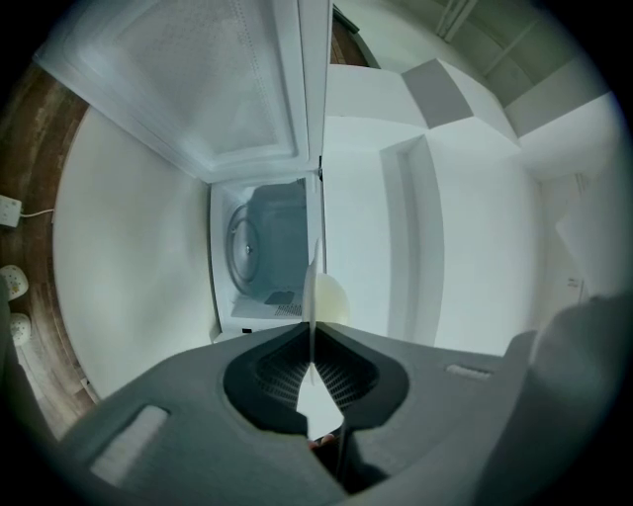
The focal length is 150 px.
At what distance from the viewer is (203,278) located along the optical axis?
10.56 inches

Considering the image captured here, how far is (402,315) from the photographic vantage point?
2.061ft

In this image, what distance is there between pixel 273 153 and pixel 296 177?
68 mm

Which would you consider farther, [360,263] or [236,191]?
[360,263]

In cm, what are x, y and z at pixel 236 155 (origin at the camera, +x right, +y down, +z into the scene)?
(-12.7, -15.6, 20.6)

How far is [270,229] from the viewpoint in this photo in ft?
1.741

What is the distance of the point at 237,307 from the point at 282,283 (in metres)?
0.224

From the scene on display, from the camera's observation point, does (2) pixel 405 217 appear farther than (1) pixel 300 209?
Yes

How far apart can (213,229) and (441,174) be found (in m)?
0.780

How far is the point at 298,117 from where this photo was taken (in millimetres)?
139

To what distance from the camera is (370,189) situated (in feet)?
2.015

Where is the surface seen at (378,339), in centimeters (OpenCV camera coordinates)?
(3.7, 5.2, 7.5)

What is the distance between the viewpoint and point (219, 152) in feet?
0.627

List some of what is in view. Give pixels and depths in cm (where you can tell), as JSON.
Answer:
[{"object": "plate", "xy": [330, 297]}, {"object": "bare turntable", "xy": [258, 252], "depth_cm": 46.8}]

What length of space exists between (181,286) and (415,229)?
0.831m

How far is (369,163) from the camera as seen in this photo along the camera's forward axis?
0.611m

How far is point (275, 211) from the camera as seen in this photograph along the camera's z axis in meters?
0.526
